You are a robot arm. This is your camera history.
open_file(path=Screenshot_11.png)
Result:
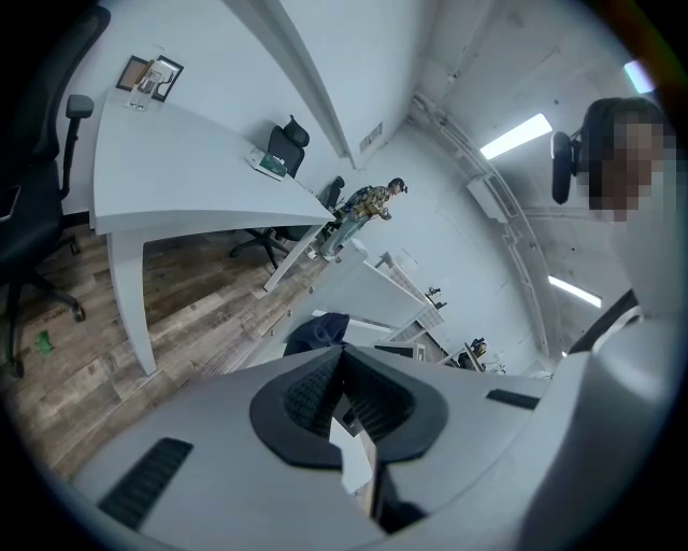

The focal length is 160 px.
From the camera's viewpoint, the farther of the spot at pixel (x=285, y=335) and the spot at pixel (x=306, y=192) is the spot at pixel (x=306, y=192).
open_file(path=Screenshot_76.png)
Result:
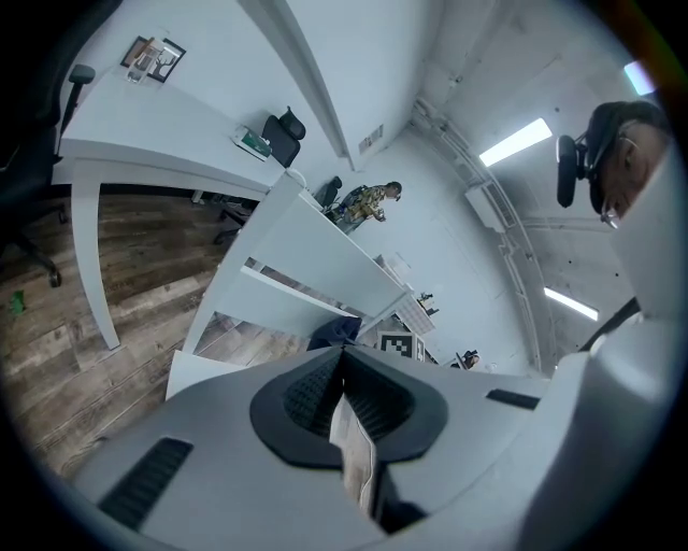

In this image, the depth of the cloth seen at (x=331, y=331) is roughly 300 millimeters.
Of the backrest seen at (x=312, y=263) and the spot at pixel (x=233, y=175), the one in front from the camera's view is the backrest seen at (x=312, y=263).
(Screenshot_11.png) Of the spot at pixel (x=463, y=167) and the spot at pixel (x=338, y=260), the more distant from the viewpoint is the spot at pixel (x=463, y=167).
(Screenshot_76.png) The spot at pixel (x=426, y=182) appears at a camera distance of 2754 millimeters.
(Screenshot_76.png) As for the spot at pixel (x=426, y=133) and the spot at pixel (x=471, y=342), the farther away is the spot at pixel (x=471, y=342).
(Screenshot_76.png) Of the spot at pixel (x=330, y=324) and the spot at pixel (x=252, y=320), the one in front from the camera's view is the spot at pixel (x=252, y=320).
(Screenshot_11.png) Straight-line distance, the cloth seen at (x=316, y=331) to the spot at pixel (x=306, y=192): 901 millimeters.
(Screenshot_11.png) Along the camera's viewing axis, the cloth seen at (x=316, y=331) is 244 millimeters out.
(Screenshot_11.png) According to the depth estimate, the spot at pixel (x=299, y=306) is 250 millimeters from the camera.
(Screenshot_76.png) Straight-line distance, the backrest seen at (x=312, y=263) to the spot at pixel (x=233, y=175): 288 millimeters.
